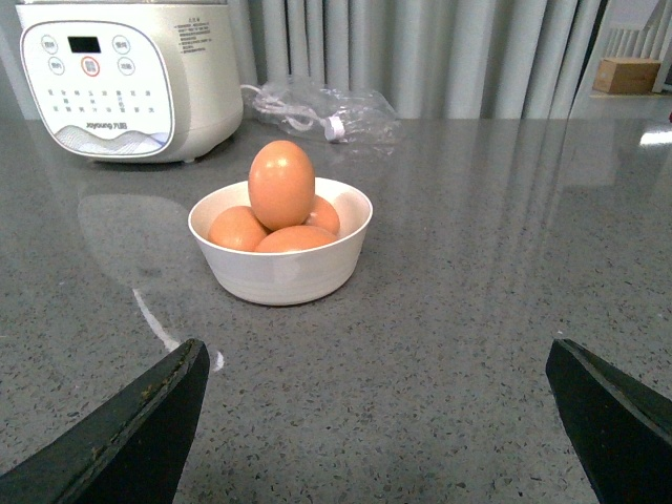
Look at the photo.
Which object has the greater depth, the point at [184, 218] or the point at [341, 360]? The point at [184, 218] is deeper.
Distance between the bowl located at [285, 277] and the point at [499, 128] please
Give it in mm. Roughly 525 millimeters in a straight line.
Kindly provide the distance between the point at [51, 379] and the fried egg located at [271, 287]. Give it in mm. I don't see the fried egg anywhere in the frame.
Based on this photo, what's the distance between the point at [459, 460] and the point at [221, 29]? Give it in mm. The distance is about 490 millimeters.
